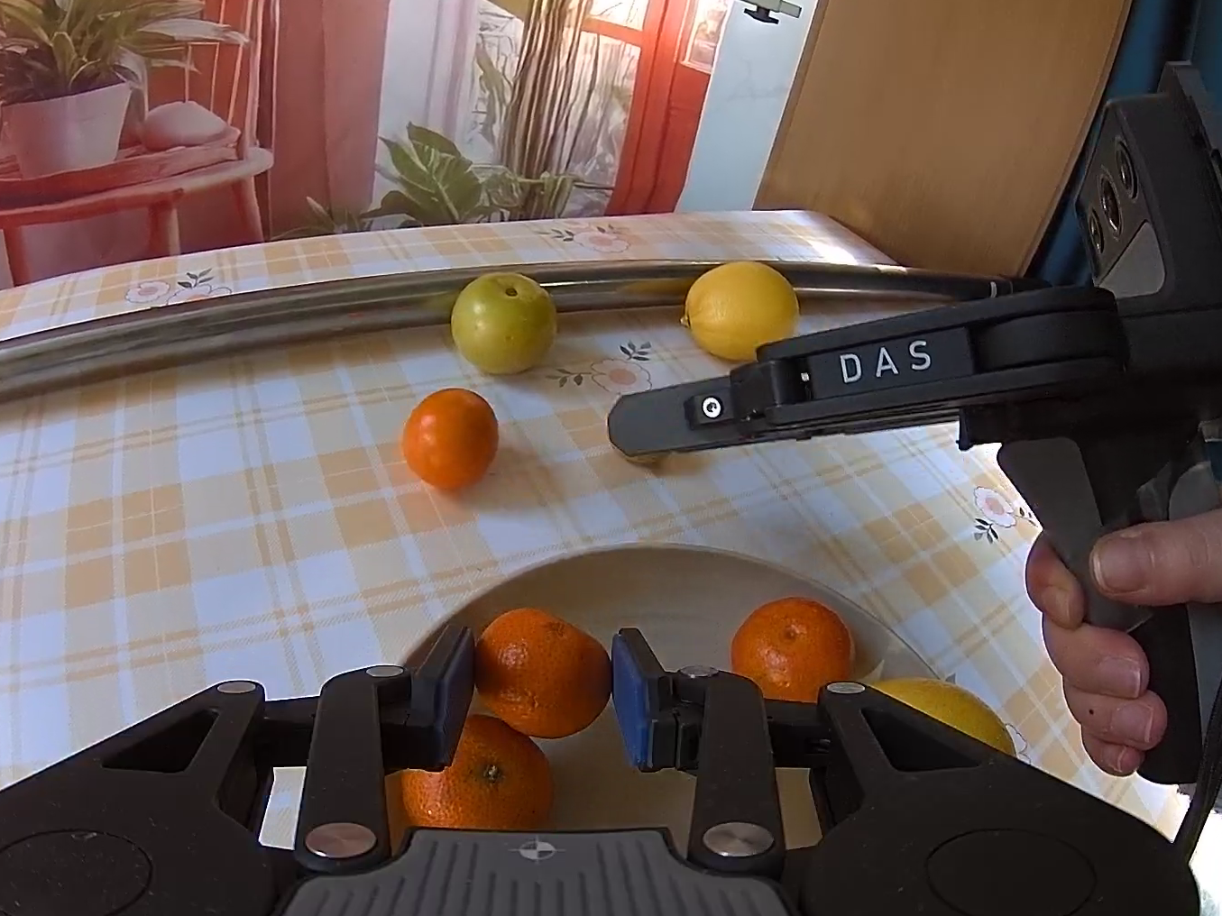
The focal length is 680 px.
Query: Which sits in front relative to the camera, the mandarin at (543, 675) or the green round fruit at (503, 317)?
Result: The mandarin.
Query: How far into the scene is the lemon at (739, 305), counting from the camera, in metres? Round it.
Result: 0.33 m.
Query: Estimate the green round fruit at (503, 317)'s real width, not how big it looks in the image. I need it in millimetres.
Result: 47 mm.
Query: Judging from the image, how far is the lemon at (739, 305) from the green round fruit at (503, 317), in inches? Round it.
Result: 5 in.
